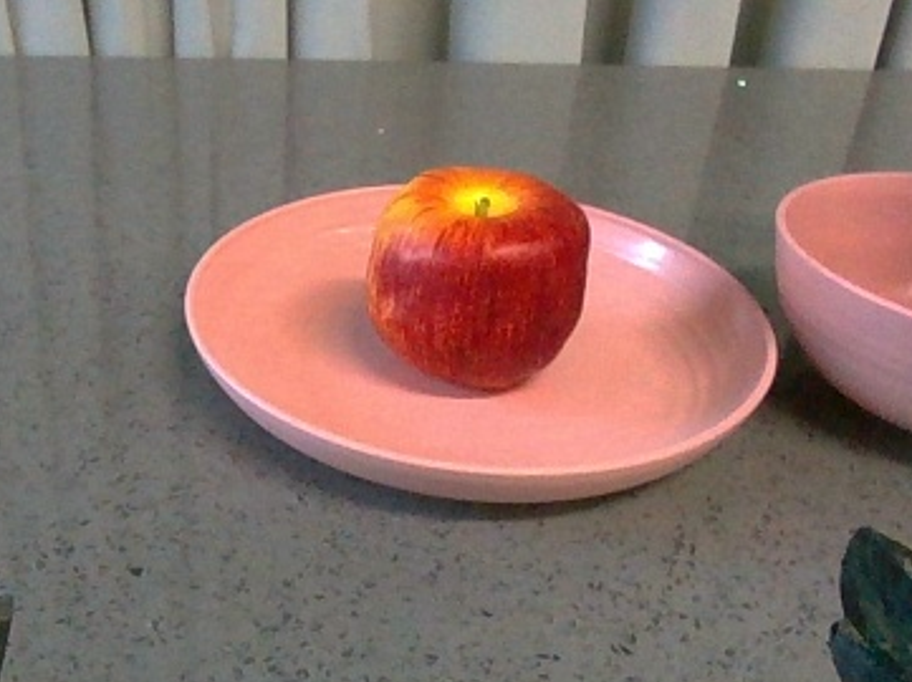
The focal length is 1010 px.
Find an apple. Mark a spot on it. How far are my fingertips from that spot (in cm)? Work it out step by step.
Where the fingertips would meet: at (398, 544), depth: about 10.2 cm
Apple: at (481, 276), depth: about 29.7 cm
Forward = object depth - fingertip depth = 29.7 - 10.2 = 19.5 cm
Right of the fingertips: about 4.1 cm
Down from the fingertips: about -3.8 cm
Straight-line distance = sqrt(forward^2 + right^2 + down^2) = sqrt(19.5^2 + 4.1^2 + (-3.8)^2) = 20.3 cm
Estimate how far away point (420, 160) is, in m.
0.549
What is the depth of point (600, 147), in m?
0.575
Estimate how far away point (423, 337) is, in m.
0.312
